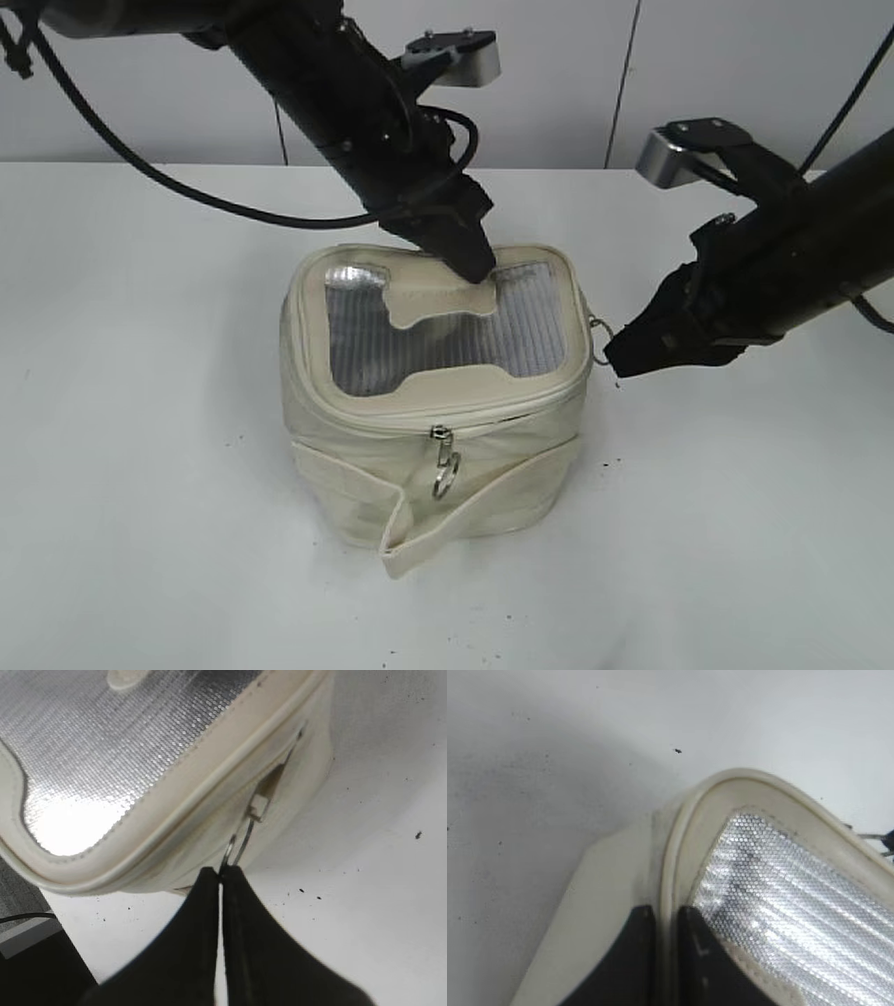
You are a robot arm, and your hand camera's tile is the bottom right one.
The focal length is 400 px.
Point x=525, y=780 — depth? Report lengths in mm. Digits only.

232

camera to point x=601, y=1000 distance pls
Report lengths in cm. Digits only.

7.4

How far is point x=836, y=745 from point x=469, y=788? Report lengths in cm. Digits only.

25.8

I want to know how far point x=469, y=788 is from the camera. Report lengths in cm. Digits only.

22.2

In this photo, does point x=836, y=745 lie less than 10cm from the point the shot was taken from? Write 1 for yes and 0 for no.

0

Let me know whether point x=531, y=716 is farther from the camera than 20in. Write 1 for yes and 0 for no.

0

